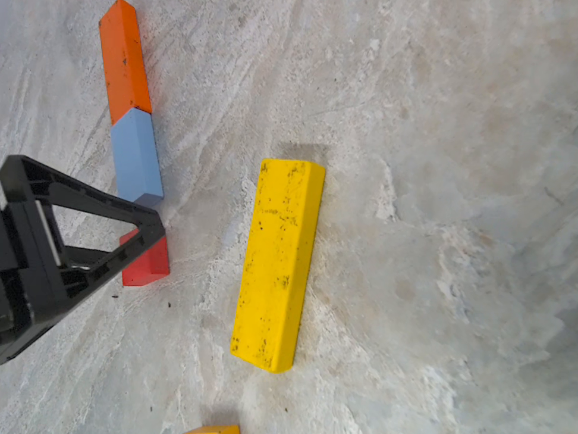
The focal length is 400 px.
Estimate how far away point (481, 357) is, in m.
0.14
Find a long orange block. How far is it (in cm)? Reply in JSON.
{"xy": [128, 88], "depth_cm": 27.2}
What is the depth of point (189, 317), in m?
0.23
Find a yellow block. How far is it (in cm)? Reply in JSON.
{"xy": [290, 182], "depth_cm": 18.4}
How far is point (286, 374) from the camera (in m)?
0.19
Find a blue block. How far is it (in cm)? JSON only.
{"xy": [131, 135], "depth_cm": 26.3}
